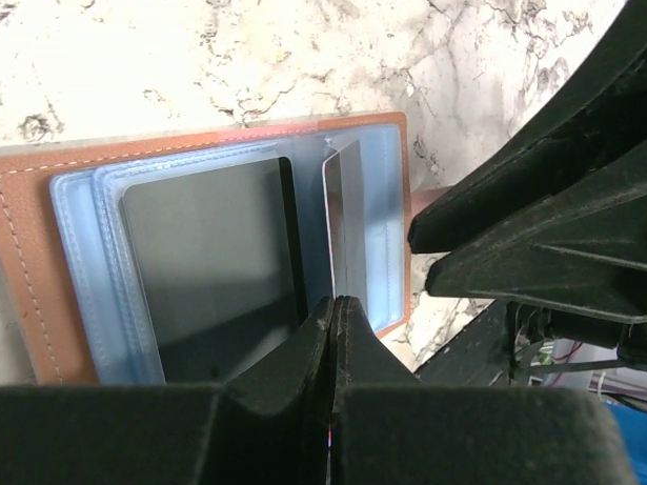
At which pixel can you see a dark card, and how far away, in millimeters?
(207,255), 138 millimeters

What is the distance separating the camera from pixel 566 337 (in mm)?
401

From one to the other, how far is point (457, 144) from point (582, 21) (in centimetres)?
26.3

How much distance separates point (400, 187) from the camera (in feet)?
0.68

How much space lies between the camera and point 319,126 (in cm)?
17.0

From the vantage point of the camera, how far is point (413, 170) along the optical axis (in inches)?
8.82

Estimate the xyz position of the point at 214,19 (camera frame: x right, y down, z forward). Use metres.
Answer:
(-0.031, -0.064, 0.135)

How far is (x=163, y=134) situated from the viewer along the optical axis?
12.9 centimetres

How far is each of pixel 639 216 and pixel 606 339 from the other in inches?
11.32

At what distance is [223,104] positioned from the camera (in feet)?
0.46

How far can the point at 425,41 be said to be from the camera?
8.53 inches

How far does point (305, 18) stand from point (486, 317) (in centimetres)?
24.5

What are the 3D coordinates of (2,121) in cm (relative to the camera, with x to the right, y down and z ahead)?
(-6.8, -2.6, 10.2)

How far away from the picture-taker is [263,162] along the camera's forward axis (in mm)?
149

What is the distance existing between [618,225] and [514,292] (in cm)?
3.9

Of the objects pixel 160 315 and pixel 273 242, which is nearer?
pixel 160 315

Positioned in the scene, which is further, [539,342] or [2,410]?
[539,342]
